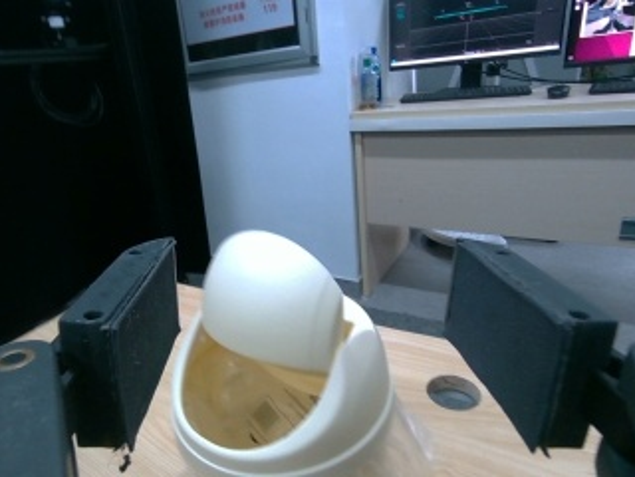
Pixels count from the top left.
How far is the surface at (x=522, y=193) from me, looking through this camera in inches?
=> Approx. 52.9 inches
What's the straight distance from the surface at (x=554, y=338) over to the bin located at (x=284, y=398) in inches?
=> Approx. 9.0 inches
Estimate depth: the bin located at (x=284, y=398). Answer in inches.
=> Approx. 10.9 inches
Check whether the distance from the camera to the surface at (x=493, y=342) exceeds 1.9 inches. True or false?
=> True
